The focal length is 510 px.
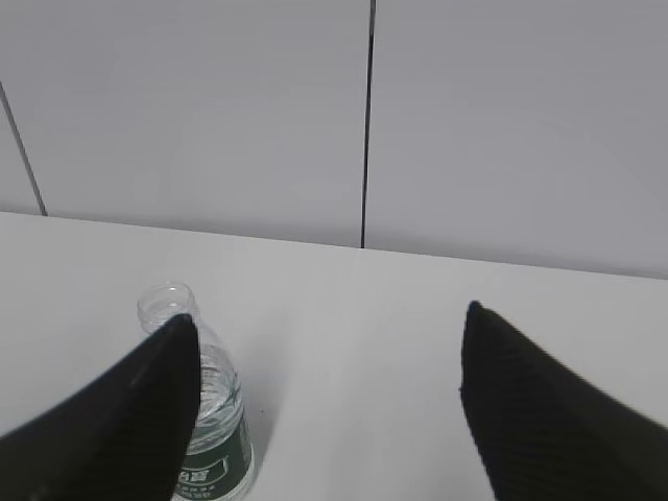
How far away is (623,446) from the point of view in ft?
0.223

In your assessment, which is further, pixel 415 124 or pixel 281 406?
pixel 415 124

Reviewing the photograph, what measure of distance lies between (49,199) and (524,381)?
0.722 m

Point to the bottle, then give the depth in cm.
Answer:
(214,419), 30.1 cm

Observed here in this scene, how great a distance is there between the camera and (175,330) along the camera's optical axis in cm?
10.5

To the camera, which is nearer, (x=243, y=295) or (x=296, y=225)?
(x=243, y=295)

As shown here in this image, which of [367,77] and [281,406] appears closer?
[281,406]

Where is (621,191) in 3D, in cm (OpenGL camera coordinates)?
(29.1, 4.1, -52.8)

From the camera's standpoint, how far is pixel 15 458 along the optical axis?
0.216ft

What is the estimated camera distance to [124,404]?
81mm

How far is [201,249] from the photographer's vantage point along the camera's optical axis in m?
0.599

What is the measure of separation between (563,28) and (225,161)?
0.367 metres

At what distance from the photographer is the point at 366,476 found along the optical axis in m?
0.376

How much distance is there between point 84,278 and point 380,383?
34.0 cm

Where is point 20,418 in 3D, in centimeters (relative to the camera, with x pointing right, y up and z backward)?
(-25.4, -15.0, -41.5)

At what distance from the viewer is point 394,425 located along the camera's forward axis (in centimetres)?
41.1

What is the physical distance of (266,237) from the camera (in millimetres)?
648

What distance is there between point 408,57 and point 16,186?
0.533 meters
